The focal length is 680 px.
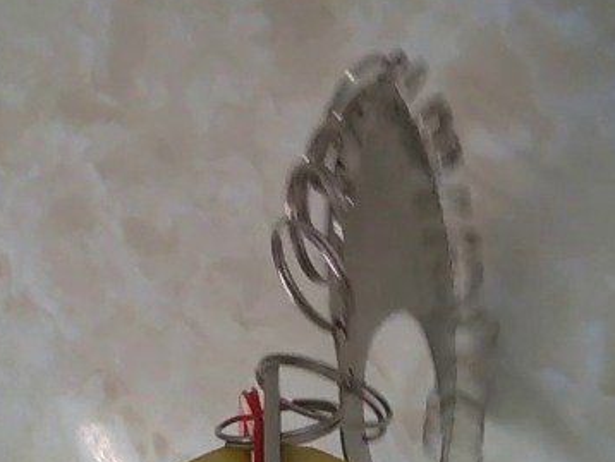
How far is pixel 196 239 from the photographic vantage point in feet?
1.055

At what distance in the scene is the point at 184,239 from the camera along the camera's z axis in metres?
0.323

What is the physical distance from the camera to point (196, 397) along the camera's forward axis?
30.8 cm

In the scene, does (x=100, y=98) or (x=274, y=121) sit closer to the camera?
(x=274, y=121)

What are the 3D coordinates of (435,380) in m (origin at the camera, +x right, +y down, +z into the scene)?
(0.051, 0.060, 0.277)

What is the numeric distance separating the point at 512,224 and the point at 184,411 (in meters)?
0.167

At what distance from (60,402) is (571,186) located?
0.255m

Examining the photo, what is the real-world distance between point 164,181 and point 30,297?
0.095m

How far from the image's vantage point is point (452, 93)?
0.298m

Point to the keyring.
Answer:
(387,215)

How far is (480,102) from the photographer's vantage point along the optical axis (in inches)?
11.58

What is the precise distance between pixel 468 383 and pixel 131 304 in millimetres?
160

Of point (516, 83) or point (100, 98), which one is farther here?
point (100, 98)

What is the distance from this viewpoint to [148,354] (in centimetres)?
31.9

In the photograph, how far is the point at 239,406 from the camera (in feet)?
0.993

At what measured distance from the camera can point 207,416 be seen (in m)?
0.306

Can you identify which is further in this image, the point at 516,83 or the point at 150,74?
the point at 150,74

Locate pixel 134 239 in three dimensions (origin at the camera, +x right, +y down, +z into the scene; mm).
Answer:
(-86, 4, 331)
